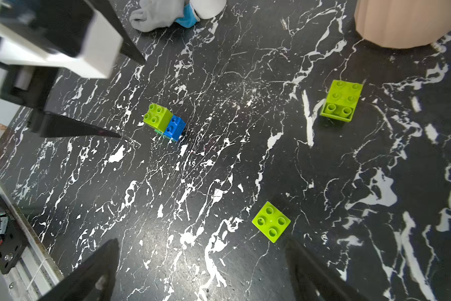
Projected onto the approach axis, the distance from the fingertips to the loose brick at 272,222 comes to 8 centimetres.
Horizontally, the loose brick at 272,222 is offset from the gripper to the right.
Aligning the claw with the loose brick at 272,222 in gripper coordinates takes 8 centimetres to the right and 7 centimetres down.
